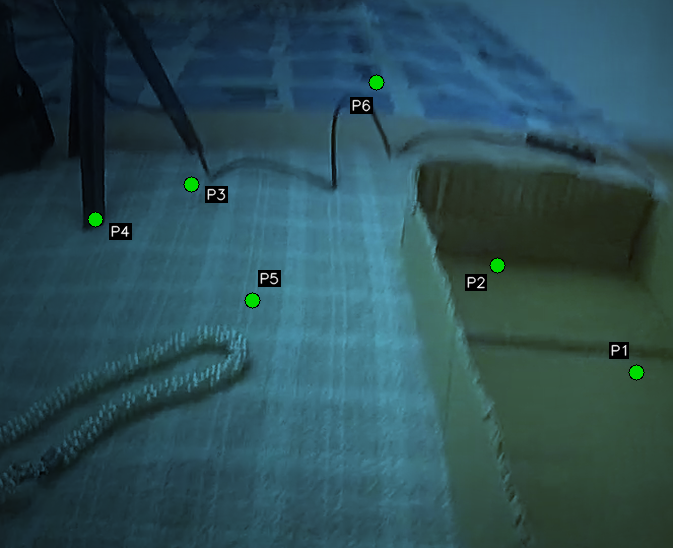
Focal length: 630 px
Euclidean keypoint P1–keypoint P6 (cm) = 55.9
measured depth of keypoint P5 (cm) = 33.7
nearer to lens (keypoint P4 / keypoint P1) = keypoint P1
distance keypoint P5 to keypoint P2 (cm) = 14.7
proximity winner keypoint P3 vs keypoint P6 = keypoint P3
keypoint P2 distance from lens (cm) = 37.1
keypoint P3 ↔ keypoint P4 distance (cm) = 7.9
